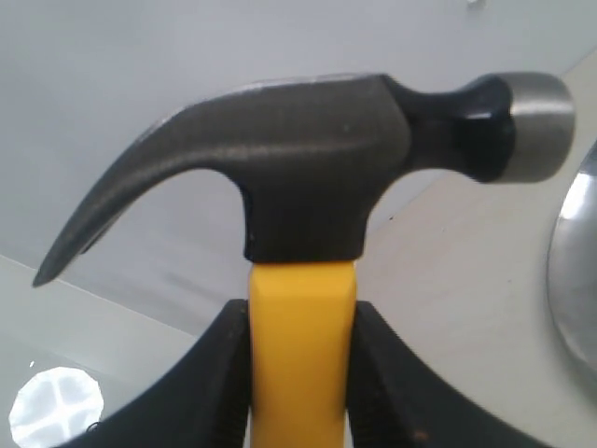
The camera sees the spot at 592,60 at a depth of 44 cm.
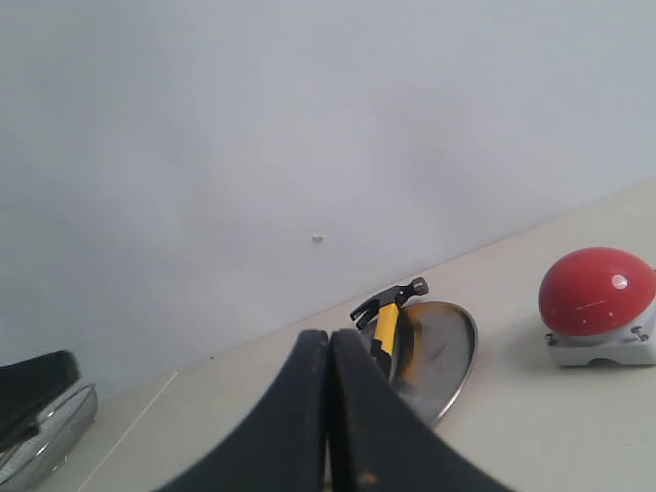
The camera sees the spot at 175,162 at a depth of 75 cm.
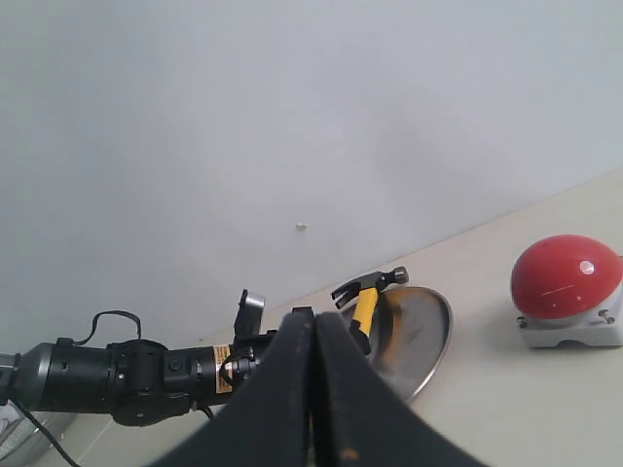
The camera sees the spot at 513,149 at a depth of 62 cm.
